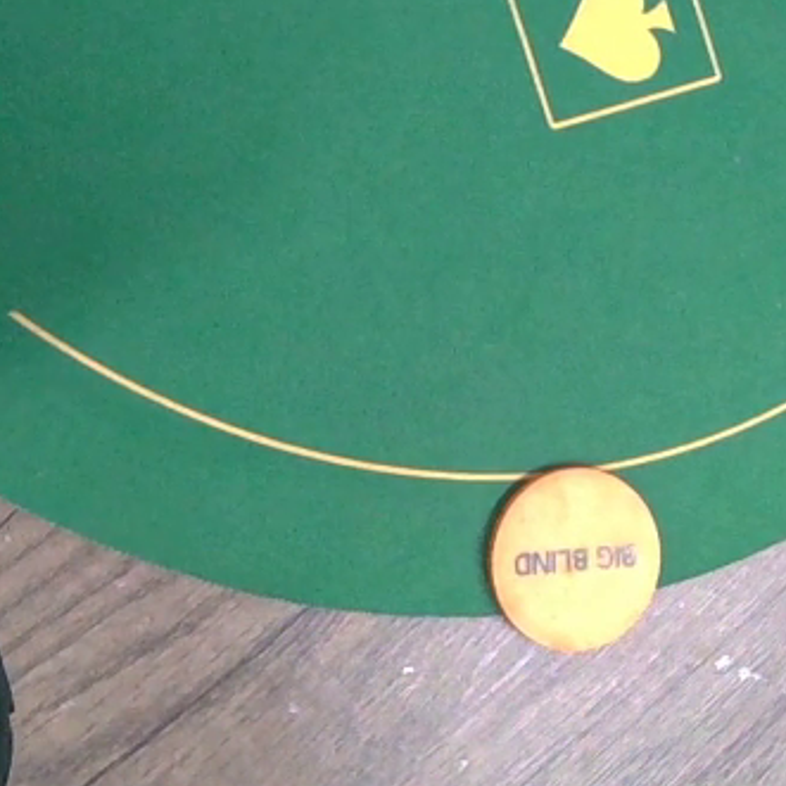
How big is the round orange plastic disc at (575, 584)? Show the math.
Actual size ≈ 4.8 cm
Edge pixels: (575, 468), (575, 651)
Size in pixels = 651 − 468 = 183 px
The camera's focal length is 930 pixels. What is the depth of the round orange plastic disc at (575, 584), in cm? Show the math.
Distance = focal length × actual size / size in pixels = 930 × 4.8 / 183 = 24.4 cm
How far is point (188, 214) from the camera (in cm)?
22.7
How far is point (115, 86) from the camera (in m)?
0.224
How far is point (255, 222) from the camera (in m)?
0.231
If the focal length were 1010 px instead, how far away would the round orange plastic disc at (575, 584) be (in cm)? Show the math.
Distance = focal length × actual size / size in pixels = 1010 × 4.8 / 183 = 26.5 cm
